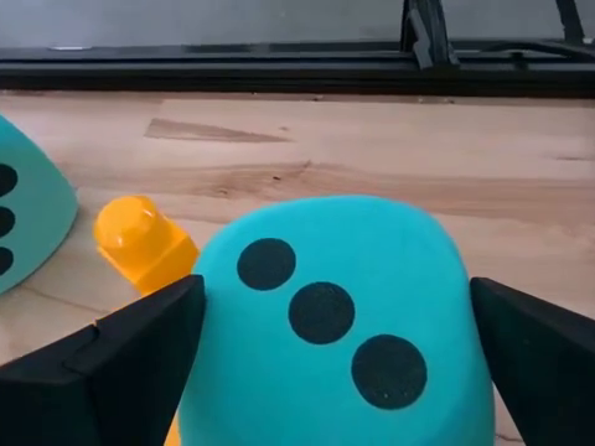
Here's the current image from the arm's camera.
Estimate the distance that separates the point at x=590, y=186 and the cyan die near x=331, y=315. 191 millimeters
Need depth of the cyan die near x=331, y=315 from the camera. 96 millimeters
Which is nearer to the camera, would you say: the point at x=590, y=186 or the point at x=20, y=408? the point at x=20, y=408
